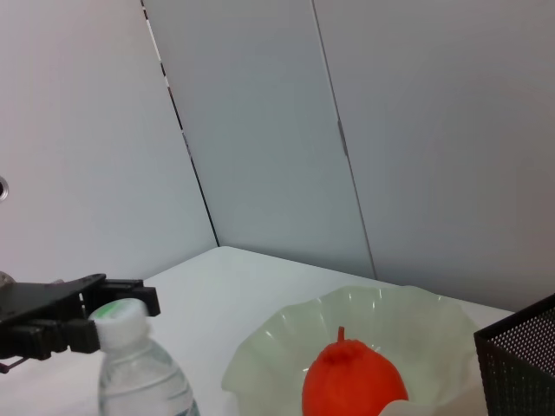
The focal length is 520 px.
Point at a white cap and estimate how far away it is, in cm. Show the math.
Pixel: (120, 321)
Edges: (97, 331), (146, 313)
Span in the image = √((146 − 97)² + (331 − 313)²) = 52 px
Real span ≈ 3.1 cm
Depth = focal length × real span / span in the image = 520 × 3.1 / 52 = 31.0 cm
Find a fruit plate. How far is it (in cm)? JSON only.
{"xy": [419, 328], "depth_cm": 49.9}
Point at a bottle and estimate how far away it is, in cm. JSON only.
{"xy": [143, 383], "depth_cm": 32.7}
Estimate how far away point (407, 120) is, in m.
0.597
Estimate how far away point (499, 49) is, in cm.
48.9
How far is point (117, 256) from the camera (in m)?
0.916
